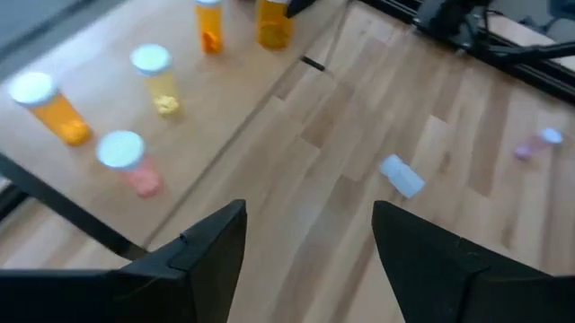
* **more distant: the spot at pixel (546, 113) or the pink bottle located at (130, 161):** spot at pixel (546, 113)
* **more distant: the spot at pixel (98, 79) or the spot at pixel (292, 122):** spot at pixel (292, 122)
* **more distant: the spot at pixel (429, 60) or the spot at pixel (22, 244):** spot at pixel (429, 60)
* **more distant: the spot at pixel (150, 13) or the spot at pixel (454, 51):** spot at pixel (454, 51)
